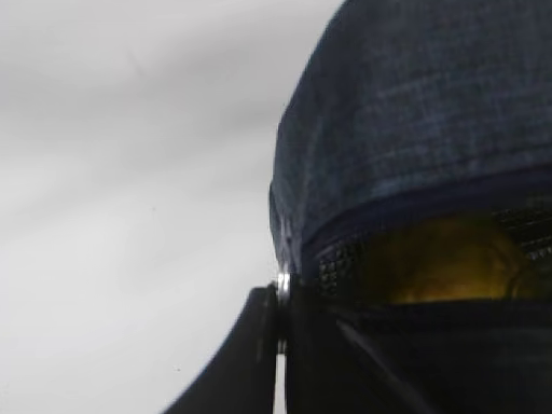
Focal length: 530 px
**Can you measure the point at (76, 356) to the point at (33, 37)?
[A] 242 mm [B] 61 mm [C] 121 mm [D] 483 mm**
[A]

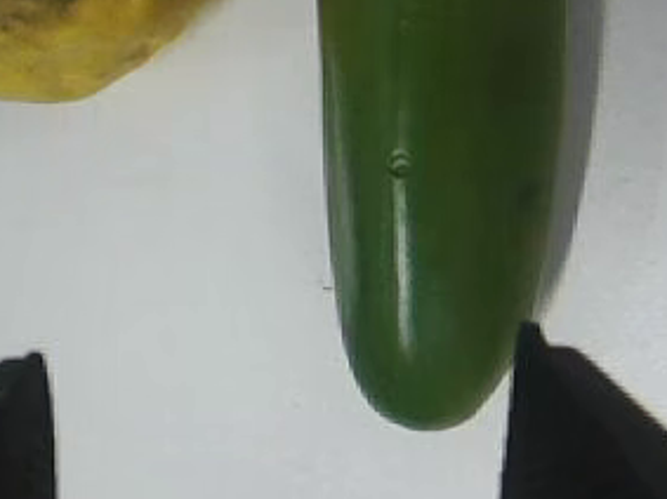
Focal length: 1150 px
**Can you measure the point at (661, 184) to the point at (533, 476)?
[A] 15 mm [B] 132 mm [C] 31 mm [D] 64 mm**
[B]

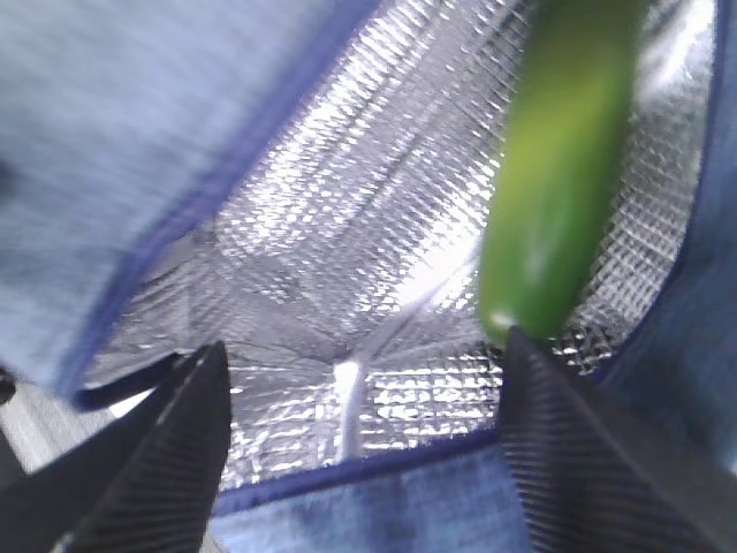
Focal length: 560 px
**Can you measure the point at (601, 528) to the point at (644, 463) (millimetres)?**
11 mm

